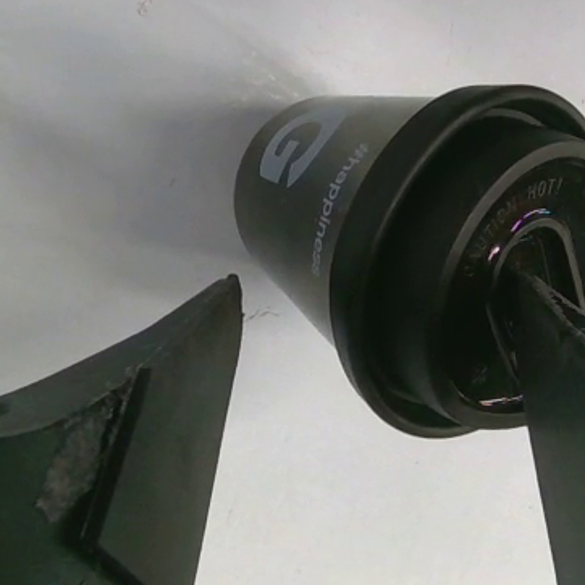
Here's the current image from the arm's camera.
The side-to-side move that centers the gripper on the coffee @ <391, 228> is 0.4 cm to the right.
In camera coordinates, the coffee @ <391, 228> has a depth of 13.1 cm.
